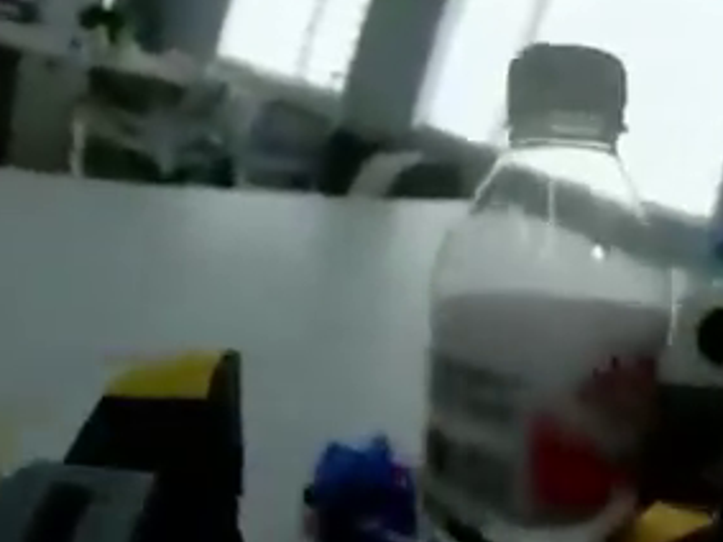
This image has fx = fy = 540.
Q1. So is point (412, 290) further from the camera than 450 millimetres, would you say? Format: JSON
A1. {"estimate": true}

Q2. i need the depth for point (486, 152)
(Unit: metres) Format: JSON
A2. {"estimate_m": 2.712}

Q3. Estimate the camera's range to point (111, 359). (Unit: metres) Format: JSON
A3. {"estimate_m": 0.543}

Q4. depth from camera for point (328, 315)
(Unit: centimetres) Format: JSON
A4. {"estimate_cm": 81.7}

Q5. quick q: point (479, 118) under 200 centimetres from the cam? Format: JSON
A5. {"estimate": false}

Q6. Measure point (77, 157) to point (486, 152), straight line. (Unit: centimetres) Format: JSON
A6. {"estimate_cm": 237.8}

